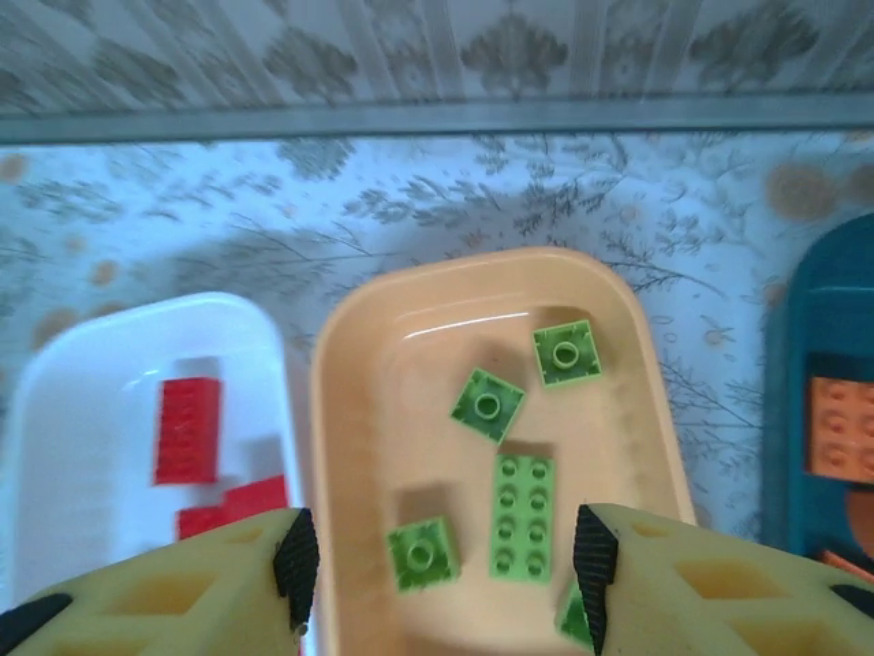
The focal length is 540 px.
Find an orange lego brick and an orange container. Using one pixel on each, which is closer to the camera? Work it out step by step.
Orange lego brick: at (841, 403), depth ≈ 25.9 cm
Orange container: at (402, 345), depth ≈ 32.2 cm
Depths: 25.9 < 32.2
Answer: orange lego brick
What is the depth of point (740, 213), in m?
0.316
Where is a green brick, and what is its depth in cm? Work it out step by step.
Location: (520, 552)
Edges: (520, 580), (524, 456)
Apparent size = √((524 - 520)² + (580 - 456)²) = 124 px
Real size ≈ 6.3 cm
Distance from the camera = focal length · real size / apparent size = 540 · 6.3 / 124 = 27.4 cm
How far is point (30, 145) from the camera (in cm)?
43.2
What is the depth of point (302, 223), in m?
0.366
